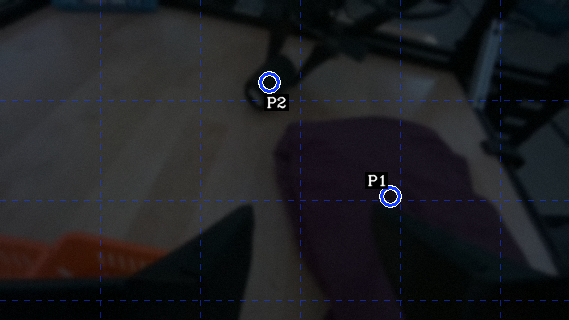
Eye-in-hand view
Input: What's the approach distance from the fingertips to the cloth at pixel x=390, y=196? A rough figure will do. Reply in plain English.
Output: 0.11 metres from the fingertips.
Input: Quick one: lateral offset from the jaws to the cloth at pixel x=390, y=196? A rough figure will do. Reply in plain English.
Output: Just about 0.07 metres to the right.
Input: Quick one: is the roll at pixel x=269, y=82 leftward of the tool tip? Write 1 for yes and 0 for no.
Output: 1
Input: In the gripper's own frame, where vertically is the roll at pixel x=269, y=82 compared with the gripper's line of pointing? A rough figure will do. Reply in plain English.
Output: Looks like 0.03 metres up.
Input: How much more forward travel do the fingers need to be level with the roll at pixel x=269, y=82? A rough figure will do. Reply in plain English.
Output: 0.28 metres forward.
